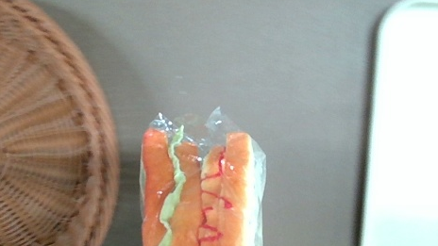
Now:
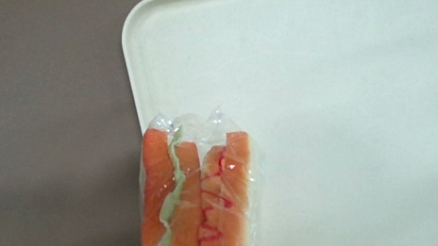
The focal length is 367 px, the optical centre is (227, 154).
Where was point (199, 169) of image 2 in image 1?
moved
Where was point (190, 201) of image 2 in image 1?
moved
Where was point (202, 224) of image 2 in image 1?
moved
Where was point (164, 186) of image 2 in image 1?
moved
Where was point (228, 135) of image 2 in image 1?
moved
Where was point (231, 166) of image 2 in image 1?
moved
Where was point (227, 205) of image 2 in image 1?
moved
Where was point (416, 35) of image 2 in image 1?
out of view
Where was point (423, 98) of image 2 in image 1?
out of view
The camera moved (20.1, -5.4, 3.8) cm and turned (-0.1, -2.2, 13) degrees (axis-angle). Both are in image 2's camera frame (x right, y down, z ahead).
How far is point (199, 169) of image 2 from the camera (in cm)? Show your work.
Match in image 1: it moved, so can't triangulate
Depth ~ 15.3 cm
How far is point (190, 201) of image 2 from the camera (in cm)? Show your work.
Match in image 1: it moved, so can't triangulate
Depth ~ 13.8 cm
